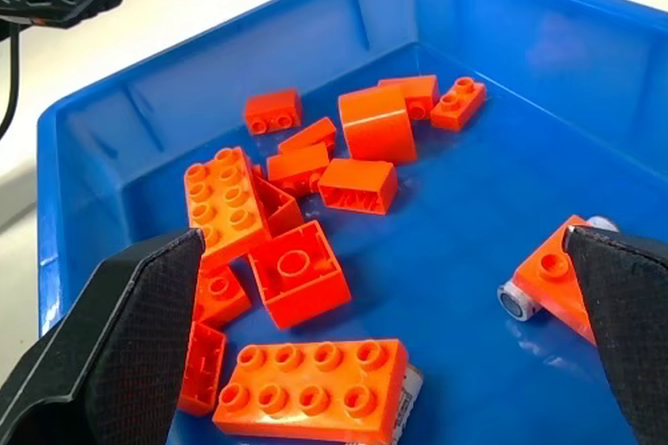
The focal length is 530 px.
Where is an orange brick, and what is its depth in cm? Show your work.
Pixel: (334, 392)
Edges: (306, 437), (313, 342)
Apparent size = sqrt((313 - 306)**2 + (437 - 342)**2) = 95 px
Actual size ~ 2.9 cm
Distance = focal length * actual size / apparent size = 530 * 2.9 / 95 = 16.2 cm
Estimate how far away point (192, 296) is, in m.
0.10
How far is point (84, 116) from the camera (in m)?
0.28
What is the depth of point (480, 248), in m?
0.20
